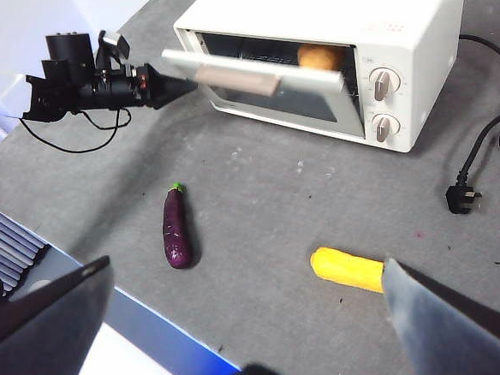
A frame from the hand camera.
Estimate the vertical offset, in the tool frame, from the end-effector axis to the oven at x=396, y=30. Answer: up 8 cm
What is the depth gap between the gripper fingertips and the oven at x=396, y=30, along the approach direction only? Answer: ~34 cm
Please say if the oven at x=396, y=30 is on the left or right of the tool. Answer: right
